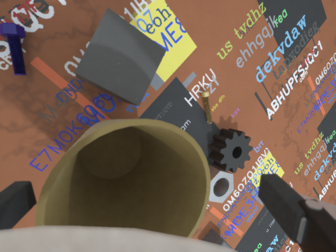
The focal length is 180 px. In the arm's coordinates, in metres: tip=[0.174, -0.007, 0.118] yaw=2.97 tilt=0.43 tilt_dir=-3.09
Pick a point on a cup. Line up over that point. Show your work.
Cup: at (129, 180)
Spot straight below the gripper: (114, 139)
Gap right in the image ≈ 0.009 m
Gap up in the image ≈ -0.038 m
Image right, in the arm's axes = (cos(yaw), sin(yaw)) = (cos(2.97), sin(2.97)) = (-0.985, 0.171)
Image up, in the arm's axes = (-sin(yaw), cos(yaw)) = (-0.171, -0.985)
Move = gap right × image right + gap up × image up = 0.009 × (-0.985, 0.171) + (-0.038) × (-0.171, -0.985) = (-0.002, 0.039) m
Goal = tip + move = (0.174, -0.007) + (-0.002, 0.039) = (0.172, 0.032) m
Distance to move = √((-0.002)² + 0.039²) = 0.039 m
Lined up already (within 0.02 m)? 0.039 ≥ 0.02, so no
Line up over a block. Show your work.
Block: at (120, 60)
Spot straight below the gripper: (114, 139)
Gap right in the image ≈ 0.003 m
Gap up in the image ≈ 0.066 m
Image right, in the arm's axes = (cos(yaw), sin(yaw)) = (cos(2.97), sin(2.97)) = (-0.985, 0.171)
Image up, in the arm's axes = (-sin(yaw), cos(yaw)) = (-0.171, -0.985)
Move = gap right × image right + gap up × image up = 0.003 × (-0.985, 0.171) + 0.066 × (-0.171, -0.985) = (-0.014, -0.064) m
Goal = tip + move = (0.174, -0.007) + (-0.014, -0.064) = (0.160, -0.071) m
Distance to move = √((-0.014)² + (-0.064)²) = 0.066 m
Lined up already (within 0.02 m)? 0.066 ≥ 0.02, so no
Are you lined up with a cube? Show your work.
Cube: at (216, 239)
Spot straight below the gripper: (114, 139)
Gap right in the image ≈ 0.115 m
Gap up in the image ≈ -0.150 m
Image right, in the arm's axes = (cos(yaw), sin(yaw)) = (cos(2.97), sin(2.97)) = (-0.985, 0.171)
Image up, in the arm's axes = (-sin(yaw), cos(yaw)) = (-0.171, -0.985)
Move = gap right × image right + gap up × image up = 0.115 × (-0.985, 0.171) + (-0.150) × (-0.171, -0.985) = (-0.088, 0.167) m
Goal = tip + move = (0.174, -0.007) + (-0.088, 0.167) = (0.086, 0.160) m
Distance to move = √((-0.088)² + 0.167²) = 0.189 m
Lined up (within 0.02 m)? 0.189 ≥ 0.02, so no
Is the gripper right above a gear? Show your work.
Gear: at (228, 148)
Spot straight below the gripper: (114, 139)
Gap right in the image ≈ 0.124 m
Gap up in the image ≈ -0.023 m
Image right, in the arm's axes = (cos(yaw), sin(yaw)) = (cos(2.97), sin(2.97)) = (-0.985, 0.171)
Image up, in the arm's axes = (-sin(yaw), cos(yaw)) = (-0.171, -0.985)
Move = gap right × image right + gap up × image up = 0.124 × (-0.985, 0.171) + (-0.023) × (-0.171, -0.985) = (-0.118, 0.044) m
Goal = tip + move = (0.174, -0.007) + (-0.118, 0.044) = (0.056, 0.037) m
Distance to move = √((-0.118)² + 0.044²) = 0.126 m
Lined up (within 0.02 m)? 0.126 ≥ 0.02, so no
